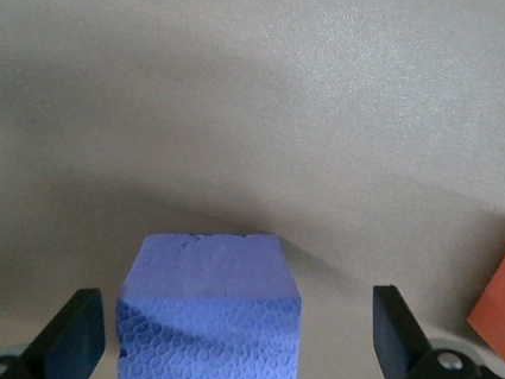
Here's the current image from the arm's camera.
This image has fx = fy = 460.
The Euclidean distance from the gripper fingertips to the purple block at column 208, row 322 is 0.019 meters.
